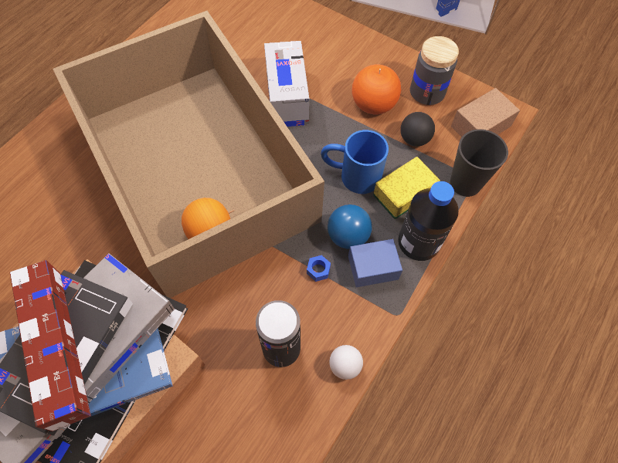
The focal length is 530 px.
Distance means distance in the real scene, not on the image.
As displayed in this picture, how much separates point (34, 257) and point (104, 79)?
30.6 centimetres

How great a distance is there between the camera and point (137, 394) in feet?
2.100

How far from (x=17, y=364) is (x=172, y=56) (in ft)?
1.808

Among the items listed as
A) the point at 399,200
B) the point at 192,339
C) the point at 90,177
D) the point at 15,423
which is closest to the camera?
the point at 15,423

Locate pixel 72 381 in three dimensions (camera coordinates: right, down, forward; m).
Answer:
(-0.245, 0.156, 0.551)

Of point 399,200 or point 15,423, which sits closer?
point 15,423

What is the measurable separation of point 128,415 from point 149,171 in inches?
15.48

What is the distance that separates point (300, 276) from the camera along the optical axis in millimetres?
799

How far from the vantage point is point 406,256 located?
0.815 m

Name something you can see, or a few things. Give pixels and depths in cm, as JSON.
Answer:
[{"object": "box", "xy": [375, 262], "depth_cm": 76.8}, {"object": "ball", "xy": [417, 129], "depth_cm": 86.1}, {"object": "jar", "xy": [434, 70], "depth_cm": 86.9}]

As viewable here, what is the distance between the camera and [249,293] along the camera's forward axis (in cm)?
78.5

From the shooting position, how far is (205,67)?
3.159ft

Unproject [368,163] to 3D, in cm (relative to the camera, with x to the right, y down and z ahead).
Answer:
(10.0, -11.4, 88.6)

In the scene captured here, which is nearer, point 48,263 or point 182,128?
point 48,263

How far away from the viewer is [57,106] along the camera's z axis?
93.6 cm

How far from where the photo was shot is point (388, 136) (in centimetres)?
91.5

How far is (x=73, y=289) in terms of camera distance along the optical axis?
0.635m

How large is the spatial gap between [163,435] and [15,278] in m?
0.274
